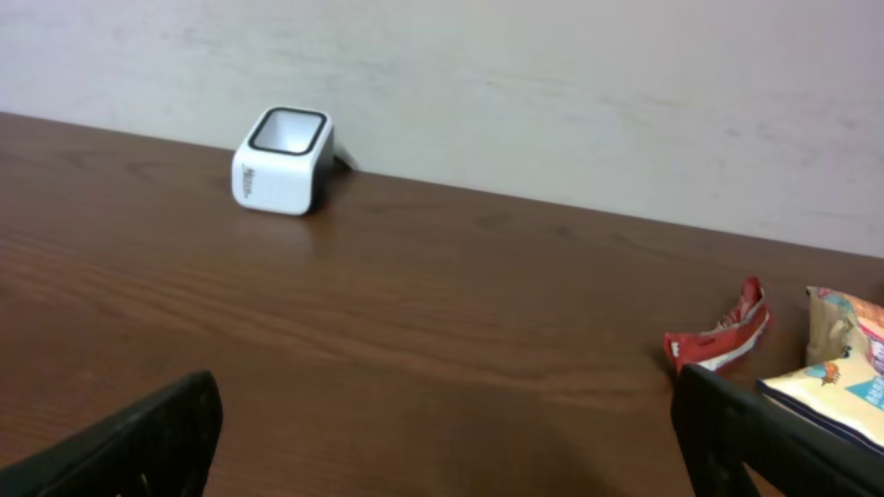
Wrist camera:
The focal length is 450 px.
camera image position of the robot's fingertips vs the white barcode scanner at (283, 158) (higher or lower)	lower
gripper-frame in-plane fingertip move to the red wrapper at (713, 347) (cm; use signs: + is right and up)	(21.6, -14.7)
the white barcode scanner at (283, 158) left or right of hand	left
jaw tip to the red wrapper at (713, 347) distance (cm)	34.0
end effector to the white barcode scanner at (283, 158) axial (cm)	38.7
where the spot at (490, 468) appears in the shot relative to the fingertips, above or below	below
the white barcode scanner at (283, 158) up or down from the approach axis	down
